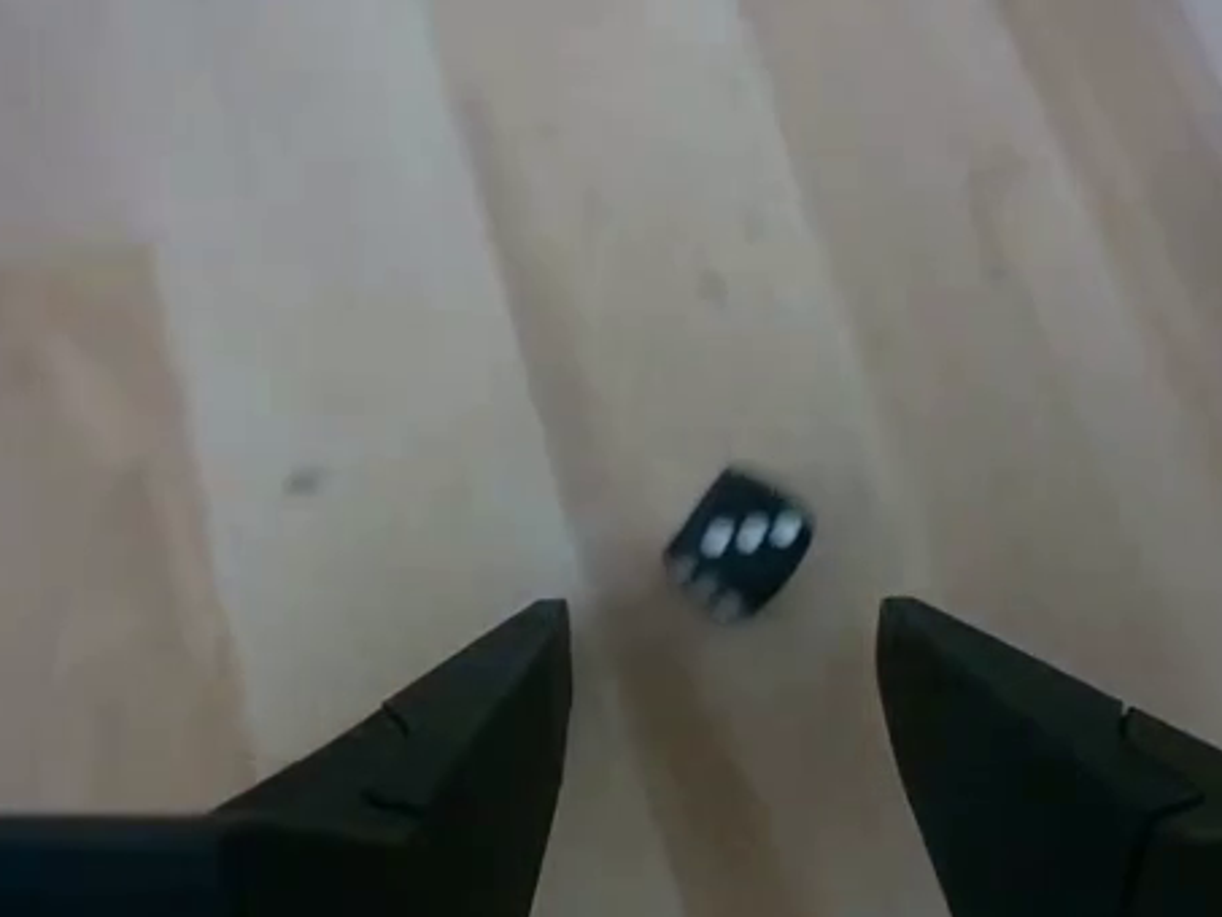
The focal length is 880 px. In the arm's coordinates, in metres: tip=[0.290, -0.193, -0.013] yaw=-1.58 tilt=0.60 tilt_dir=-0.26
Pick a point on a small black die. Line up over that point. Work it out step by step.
Small black die: pixel (743, 546)
Where the gripper would land: (730, 630)
Offset right in the picture ≈ 0.000 m
Offset up in the picture ≈ 0.010 m
Picture right, in the arm's axes = (cos(yaw), sin(yaw)) = (cos(-1.58), sin(-1.58)) = (-0.009, -1.000)
Picture up, in the arm's axes = (-sin(yaw), cos(yaw)) = (1.000, -0.009)
Move = offset right × picture right + offset up × picture up = 0.000 × (-0.009, -1.000) + 0.010 × (1.000, -0.009) = (0.010, 0.000) m
New position = tip + move = (0.290, -0.193) + (0.010, 0.000) = (0.300, -0.193) m
Distance to move = √(0.010² + 0.000²) = 0.010 m
Lined up already (within 0.02 m)? 0.010 < 0.02, so yes
